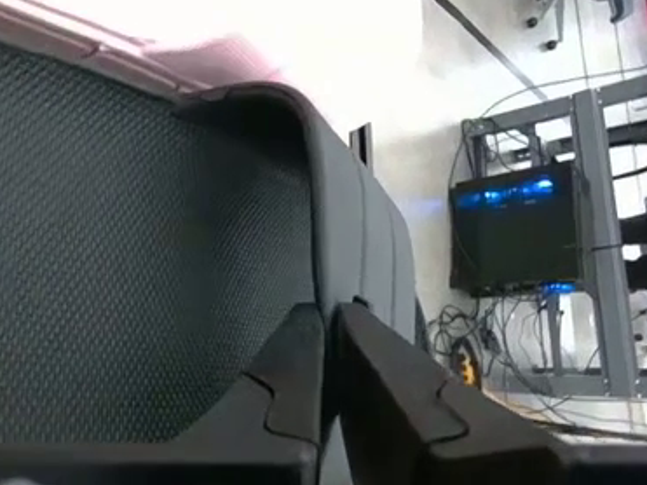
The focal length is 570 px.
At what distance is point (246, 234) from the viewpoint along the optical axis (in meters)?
0.158

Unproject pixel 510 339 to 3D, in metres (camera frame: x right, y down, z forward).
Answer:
(0.782, 0.408, 2.473)

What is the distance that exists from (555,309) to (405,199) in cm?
85.6

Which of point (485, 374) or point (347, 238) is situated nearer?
point (347, 238)

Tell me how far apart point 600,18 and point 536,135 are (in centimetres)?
220.3

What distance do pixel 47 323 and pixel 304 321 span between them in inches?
2.16

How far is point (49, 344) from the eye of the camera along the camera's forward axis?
0.360 feet

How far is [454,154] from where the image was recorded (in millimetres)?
2499

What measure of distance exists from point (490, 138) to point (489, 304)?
78.5 centimetres

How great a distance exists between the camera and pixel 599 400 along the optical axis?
2266 millimetres

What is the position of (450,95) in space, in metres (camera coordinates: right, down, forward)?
(0.560, -0.656, 2.553)

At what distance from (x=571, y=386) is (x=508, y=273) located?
528 millimetres

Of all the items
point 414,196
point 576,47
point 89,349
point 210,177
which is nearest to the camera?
point 89,349

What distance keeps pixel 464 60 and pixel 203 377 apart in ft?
9.274

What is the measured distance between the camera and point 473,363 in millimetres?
2311

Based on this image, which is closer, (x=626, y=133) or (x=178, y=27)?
(x=178, y=27)

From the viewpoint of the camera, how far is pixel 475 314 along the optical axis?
7.862 ft

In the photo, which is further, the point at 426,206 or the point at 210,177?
the point at 426,206

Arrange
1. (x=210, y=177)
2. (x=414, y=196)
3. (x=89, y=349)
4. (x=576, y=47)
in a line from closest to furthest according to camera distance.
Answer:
(x=89, y=349)
(x=210, y=177)
(x=414, y=196)
(x=576, y=47)

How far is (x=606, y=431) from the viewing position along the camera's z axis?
2306 millimetres

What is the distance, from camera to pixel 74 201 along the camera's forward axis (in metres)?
0.119

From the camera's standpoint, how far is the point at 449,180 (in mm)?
2417

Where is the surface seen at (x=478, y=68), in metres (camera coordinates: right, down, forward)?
(0.762, -0.860, 2.850)
